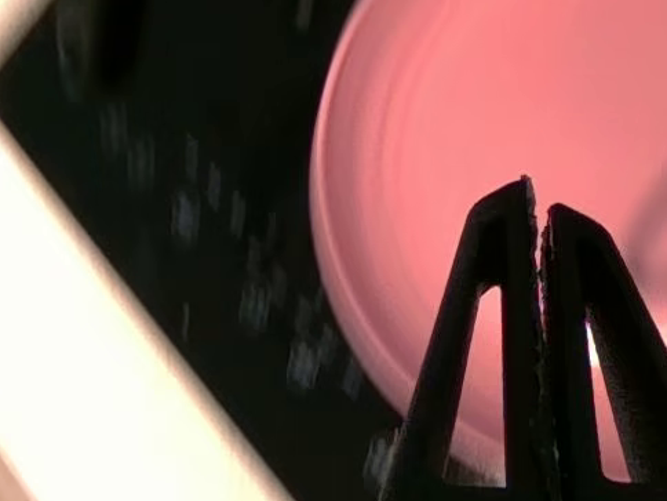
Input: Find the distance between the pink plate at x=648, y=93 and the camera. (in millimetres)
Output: 277
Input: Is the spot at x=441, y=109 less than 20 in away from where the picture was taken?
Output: Yes.
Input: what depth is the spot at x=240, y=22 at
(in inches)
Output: 13.6
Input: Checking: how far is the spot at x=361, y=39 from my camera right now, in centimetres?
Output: 30.3
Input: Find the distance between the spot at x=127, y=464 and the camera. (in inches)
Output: 15.3
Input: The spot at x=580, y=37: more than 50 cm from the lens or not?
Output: No.
